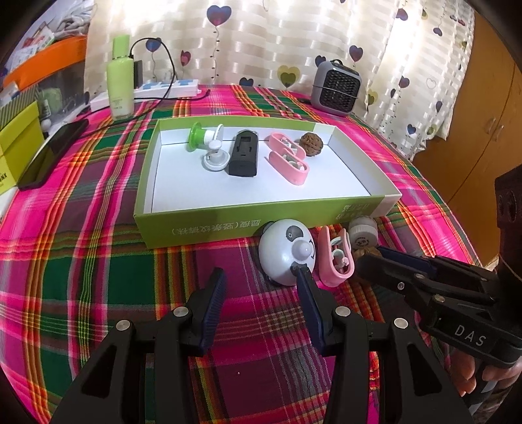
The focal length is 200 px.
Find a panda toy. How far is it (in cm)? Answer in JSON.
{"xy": [287, 254], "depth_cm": 12.3}
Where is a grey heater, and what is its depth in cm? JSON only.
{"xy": [336, 88], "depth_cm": 36.4}
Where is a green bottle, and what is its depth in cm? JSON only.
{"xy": [121, 91], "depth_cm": 21.1}
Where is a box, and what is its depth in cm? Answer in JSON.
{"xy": [202, 225], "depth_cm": 12.2}
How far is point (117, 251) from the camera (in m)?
0.119
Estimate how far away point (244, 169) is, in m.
0.184
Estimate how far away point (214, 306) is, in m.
0.087
